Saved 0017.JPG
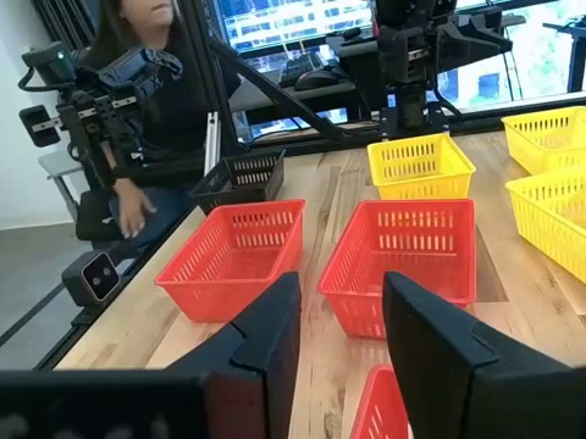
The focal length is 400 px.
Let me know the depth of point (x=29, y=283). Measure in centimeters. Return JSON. {"value_cm": 204.1}
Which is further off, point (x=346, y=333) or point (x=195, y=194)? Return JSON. {"value": "point (x=195, y=194)"}
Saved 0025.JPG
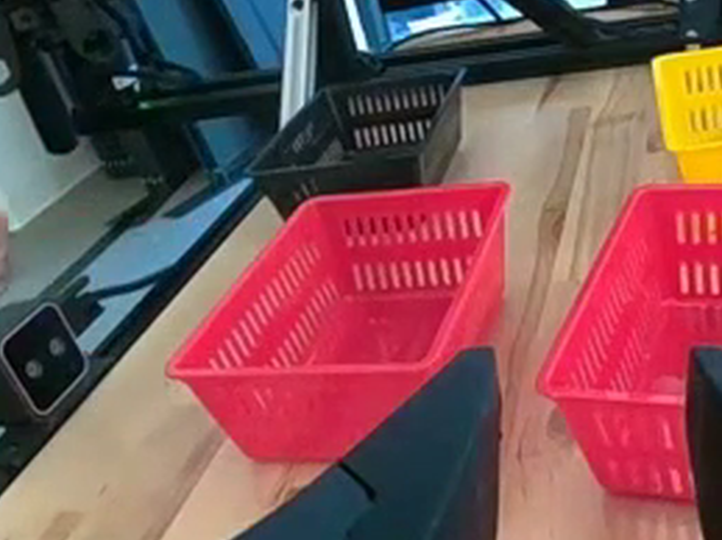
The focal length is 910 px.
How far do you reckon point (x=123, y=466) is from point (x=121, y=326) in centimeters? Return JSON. {"value_cm": 14.4}
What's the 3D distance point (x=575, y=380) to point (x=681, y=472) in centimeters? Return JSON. {"value_cm": 5.0}
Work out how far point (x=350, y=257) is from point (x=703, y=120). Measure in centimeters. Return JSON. {"value_cm": 25.7}
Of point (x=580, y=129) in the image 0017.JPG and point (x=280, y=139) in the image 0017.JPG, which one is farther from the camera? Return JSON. {"value": "point (x=280, y=139) in the image 0017.JPG"}
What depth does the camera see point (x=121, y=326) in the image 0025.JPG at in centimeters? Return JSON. {"value_cm": 54.9}
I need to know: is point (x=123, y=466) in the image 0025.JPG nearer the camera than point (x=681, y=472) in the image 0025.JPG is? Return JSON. {"value": false}
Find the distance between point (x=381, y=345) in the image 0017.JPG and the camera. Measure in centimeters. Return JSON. {"value_cm": 30.8}
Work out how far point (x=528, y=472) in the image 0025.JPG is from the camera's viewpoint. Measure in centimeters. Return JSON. {"value_cm": 34.1}
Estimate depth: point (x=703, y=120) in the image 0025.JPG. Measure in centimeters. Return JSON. {"value_cm": 56.5}
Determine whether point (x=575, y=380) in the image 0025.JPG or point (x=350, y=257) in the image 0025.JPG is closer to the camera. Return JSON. {"value": "point (x=575, y=380) in the image 0025.JPG"}
